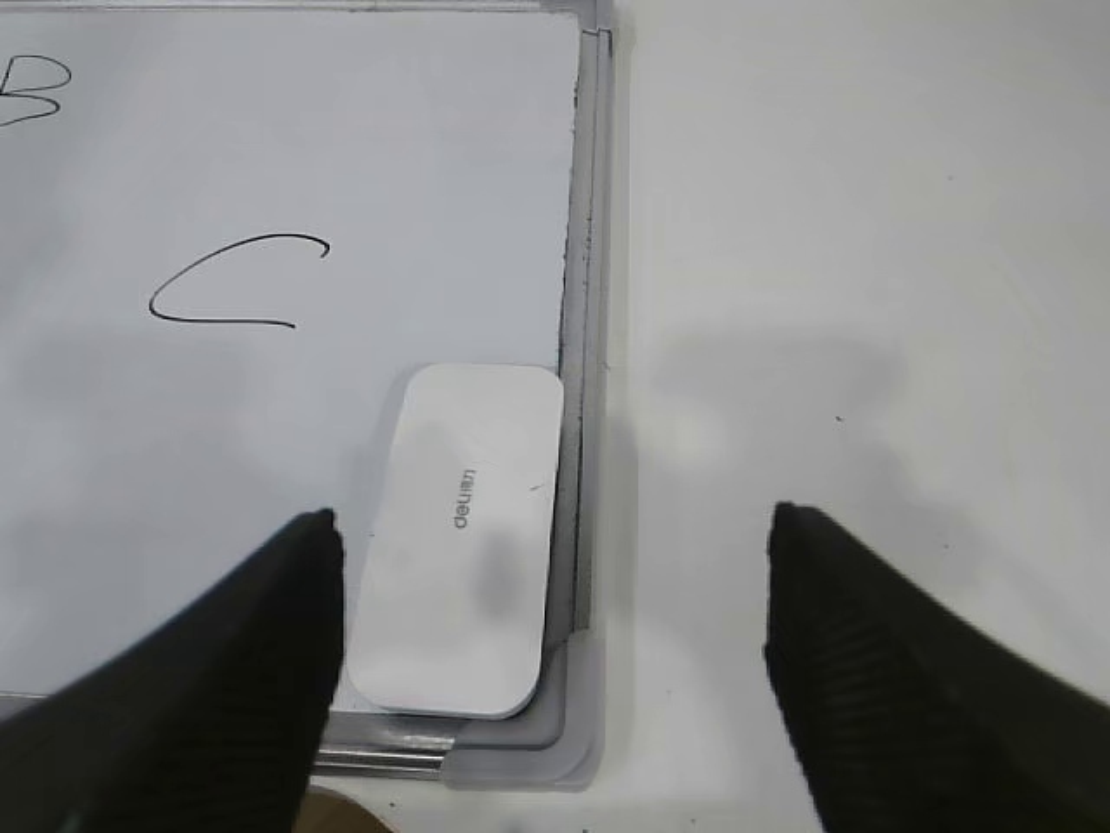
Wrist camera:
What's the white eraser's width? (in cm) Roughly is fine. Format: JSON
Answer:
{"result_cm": 6}
